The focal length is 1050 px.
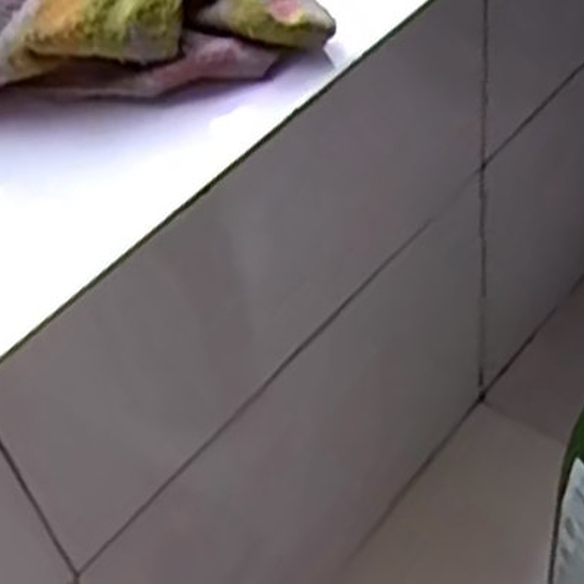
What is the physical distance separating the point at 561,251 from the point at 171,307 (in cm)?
35.7

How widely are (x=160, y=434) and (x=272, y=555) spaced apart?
0.119 meters

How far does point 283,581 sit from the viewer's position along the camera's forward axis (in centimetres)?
74.6

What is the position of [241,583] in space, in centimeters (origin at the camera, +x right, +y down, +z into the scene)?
(-3.7, 21.0, 74.6)

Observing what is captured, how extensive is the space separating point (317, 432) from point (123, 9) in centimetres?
37.3

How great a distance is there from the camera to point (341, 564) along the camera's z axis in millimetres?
741

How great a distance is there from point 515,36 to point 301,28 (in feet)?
1.023

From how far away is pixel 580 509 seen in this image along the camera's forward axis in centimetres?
50.7

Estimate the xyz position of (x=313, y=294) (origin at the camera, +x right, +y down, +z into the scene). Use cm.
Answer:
(1.5, 0.2, 71.3)

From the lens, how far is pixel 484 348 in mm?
739

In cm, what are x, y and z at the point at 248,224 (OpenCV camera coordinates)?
(-2.8, -4.3, 69.8)

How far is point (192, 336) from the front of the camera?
722 mm

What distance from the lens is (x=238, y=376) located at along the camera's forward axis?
0.729 meters

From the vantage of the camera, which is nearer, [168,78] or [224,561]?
[168,78]

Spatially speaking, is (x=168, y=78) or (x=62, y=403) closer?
(x=168, y=78)

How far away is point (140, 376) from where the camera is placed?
2.399 feet

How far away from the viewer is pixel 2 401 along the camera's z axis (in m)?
0.714

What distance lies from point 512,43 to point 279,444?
1.055ft

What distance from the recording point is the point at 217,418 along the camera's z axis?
0.737 meters

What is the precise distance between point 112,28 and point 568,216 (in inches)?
21.07

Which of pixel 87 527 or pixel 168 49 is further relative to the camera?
pixel 87 527
